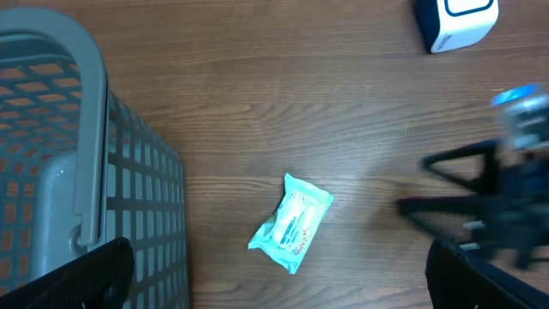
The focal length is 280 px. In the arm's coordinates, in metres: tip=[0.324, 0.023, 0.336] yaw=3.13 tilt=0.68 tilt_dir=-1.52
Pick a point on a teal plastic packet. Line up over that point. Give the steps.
Teal plastic packet: pixel (283, 237)
Spot straight below the gripper: (284, 226)
Error right in the image ≈ -0.001 m
Error up in the image ≈ -0.015 m
Image right, in the arm's axes = (cos(yaw), sin(yaw)) = (cos(3.13), sin(3.13)) = (-1.000, 0.012)
Image up, in the arm's axes = (-sin(yaw), cos(yaw)) = (-0.012, -1.000)
Move = error right · image right + error up · image up = -0.001 · (-1.000, 0.012) + (-0.015) · (-0.012, -1.000) = (0.001, 0.015) m
Target = tip + move = (0.324, 0.023) + (0.001, 0.015) = (0.325, 0.038) m
Distance to move = √(0.001² + 0.015²) = 0.015 m
Lined up before moving (within 0.02 m)? 0.015 < 0.02, so yes
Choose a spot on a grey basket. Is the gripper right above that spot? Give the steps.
Grey basket: pixel (92, 170)
Spot straight below the gripper: (284, 226)
Error right in the image ≈ -0.115 m
Error up in the image ≈ 0.039 m
Image right, in the arm's axes = (cos(yaw), sin(yaw)) = (cos(3.13), sin(3.13)) = (-1.000, 0.012)
Image up, in the arm's axes = (-sin(yaw), cos(yaw)) = (-0.012, -1.000)
Move = error right · image right + error up · image up = -0.115 · (-1.000, 0.012) + 0.039 · (-0.012, -1.000) = (0.115, -0.040) m
Target = tip + move = (0.324, 0.023) + (0.115, -0.040) = (0.439, -0.017) m
Distance to move = √(0.115² + (-0.040)²) = 0.122 m
Lined up (within 0.02 m)? 0.122 ≥ 0.02, so no
